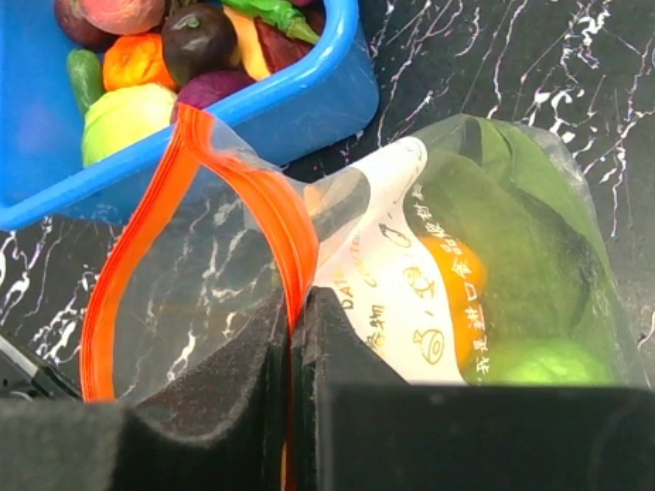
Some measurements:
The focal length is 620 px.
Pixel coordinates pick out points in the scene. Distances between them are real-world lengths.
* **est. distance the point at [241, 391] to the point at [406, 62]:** 15.9 in
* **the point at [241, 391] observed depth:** 3.4 in
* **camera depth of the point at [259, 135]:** 15.6 in
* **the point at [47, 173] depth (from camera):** 18.9 in
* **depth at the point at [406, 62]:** 17.8 in
